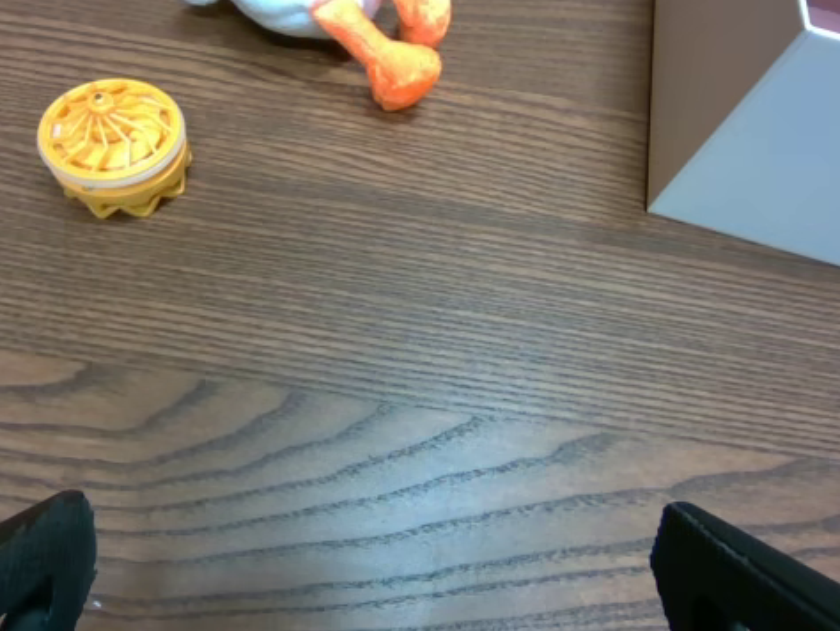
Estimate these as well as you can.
From the image, the width of the round yellow toy is estimated at 50 mm.
From the viewpoint of this photo, the round yellow toy is 202 mm away.
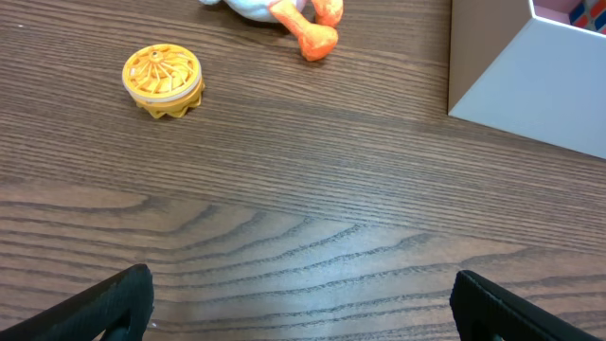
From the viewpoint of this photo, the round yellow toy is 202 mm away.
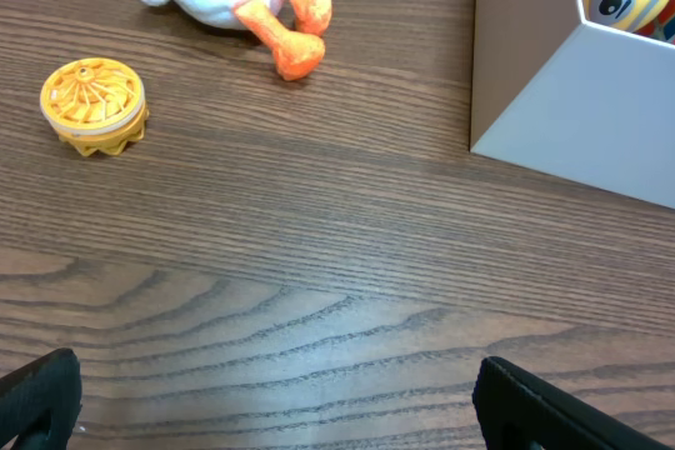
From the viewpoint of this photo, the round yellow toy at pixel (94, 106) is 202 mm away.
